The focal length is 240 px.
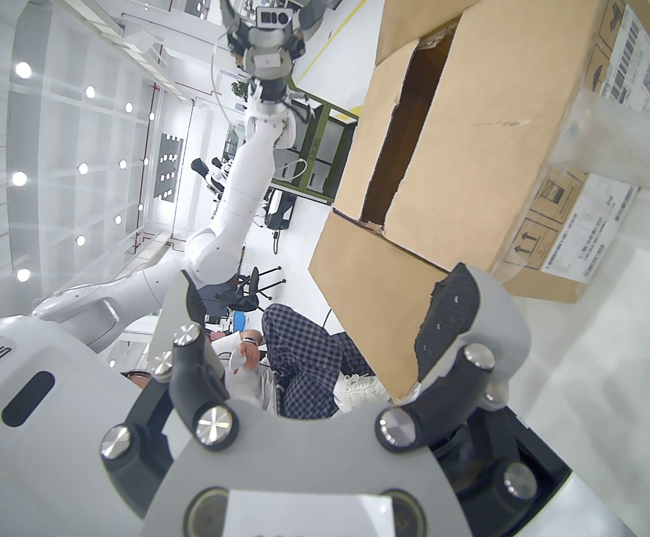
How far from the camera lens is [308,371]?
0.85 metres

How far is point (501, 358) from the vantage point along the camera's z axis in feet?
0.23

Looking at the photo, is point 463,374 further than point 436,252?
No

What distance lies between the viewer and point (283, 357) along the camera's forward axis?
34.90 inches

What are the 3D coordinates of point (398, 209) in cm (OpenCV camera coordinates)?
(8.7, -5.2, 25.9)

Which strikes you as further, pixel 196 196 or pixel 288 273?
pixel 196 196

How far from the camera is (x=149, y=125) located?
5.40 meters

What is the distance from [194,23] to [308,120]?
4802 millimetres

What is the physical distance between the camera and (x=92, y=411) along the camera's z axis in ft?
0.87

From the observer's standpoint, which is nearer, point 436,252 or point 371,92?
point 436,252

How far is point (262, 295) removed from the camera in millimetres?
3815

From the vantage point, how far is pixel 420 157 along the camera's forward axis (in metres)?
0.24

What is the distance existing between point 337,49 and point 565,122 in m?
3.80

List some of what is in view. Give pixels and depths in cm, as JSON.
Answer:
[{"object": "box", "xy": [458, 152], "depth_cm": 20.0}]

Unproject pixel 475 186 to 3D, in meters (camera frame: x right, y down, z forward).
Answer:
(0.124, -0.057, 0.184)

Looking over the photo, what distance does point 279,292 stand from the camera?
3410mm

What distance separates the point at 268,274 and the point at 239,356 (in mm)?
3005

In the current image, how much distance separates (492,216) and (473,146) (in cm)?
6.4
